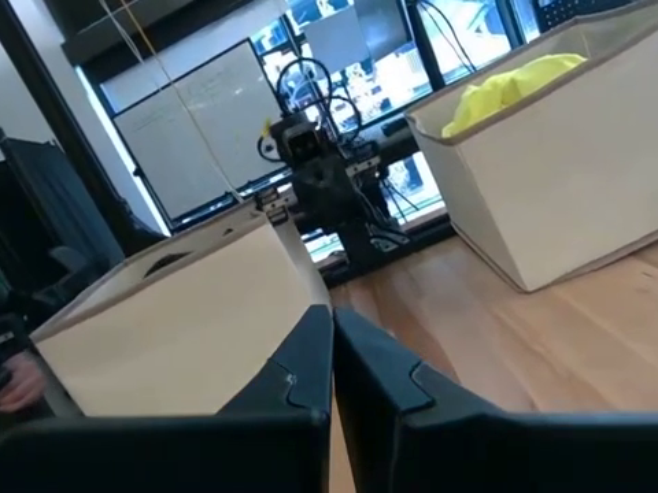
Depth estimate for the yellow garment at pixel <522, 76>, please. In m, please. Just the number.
0.51
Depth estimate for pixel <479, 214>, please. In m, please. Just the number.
0.54
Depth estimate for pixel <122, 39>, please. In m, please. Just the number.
3.66
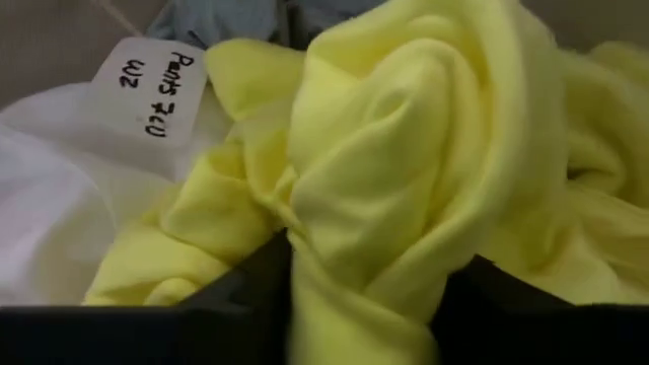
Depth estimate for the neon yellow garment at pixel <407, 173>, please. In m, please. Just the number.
0.07
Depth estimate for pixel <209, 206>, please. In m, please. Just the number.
0.10
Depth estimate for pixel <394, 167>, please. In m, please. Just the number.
0.07
